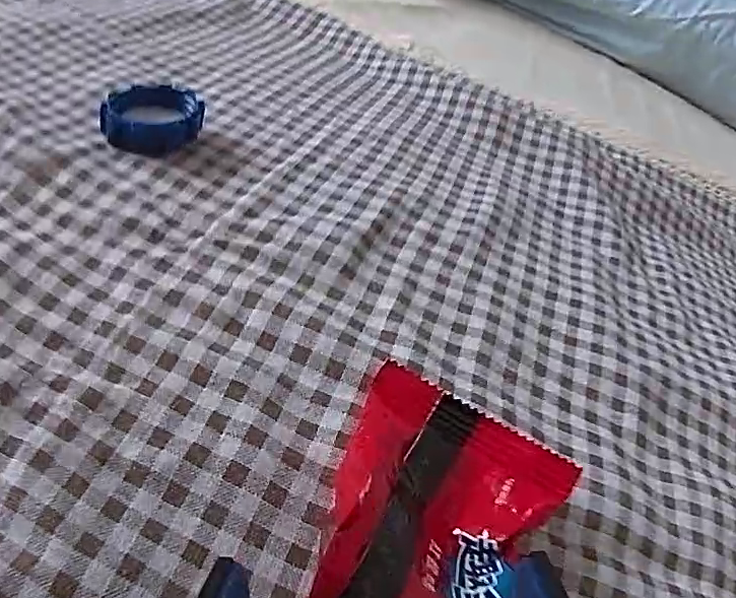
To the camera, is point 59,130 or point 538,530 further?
point 59,130

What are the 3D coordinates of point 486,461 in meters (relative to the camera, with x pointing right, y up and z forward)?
(0.035, -0.048, 0.179)

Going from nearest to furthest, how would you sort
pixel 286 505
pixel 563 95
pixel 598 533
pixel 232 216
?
1. pixel 286 505
2. pixel 598 533
3. pixel 232 216
4. pixel 563 95

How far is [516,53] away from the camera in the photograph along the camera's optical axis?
69.5 cm

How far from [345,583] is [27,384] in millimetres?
110

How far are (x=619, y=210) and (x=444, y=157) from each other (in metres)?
0.13

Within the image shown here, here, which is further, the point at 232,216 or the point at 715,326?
the point at 715,326

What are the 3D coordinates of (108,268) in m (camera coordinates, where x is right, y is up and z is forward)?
(-0.094, 0.014, 0.215)

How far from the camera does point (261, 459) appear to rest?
0.17 meters

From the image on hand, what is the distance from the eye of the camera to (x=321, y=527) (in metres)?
0.16

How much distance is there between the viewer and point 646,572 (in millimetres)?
186

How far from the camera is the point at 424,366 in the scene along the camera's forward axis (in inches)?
8.67

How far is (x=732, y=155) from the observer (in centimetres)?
76.6

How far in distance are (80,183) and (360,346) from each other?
0.14 m

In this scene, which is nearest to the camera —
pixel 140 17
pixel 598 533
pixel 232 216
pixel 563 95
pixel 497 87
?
pixel 598 533

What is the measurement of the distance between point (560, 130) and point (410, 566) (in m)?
0.44

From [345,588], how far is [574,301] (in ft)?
0.66

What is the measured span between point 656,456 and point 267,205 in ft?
0.65

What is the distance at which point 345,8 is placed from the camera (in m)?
0.58

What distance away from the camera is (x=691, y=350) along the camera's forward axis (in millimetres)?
303

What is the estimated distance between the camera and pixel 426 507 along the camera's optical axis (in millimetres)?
164

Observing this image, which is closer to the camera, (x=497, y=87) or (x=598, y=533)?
(x=598, y=533)

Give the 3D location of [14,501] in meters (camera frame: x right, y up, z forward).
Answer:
(-0.092, -0.048, 0.137)
